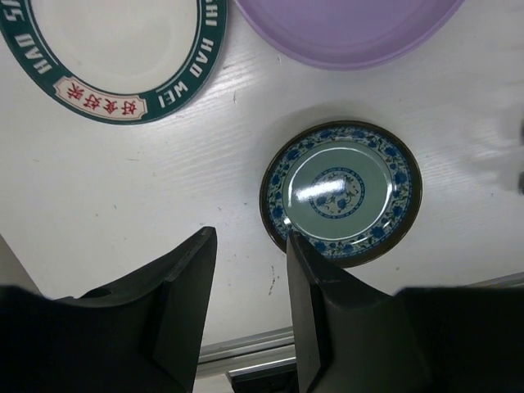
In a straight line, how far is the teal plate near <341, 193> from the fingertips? roughly 18.3 centimeters
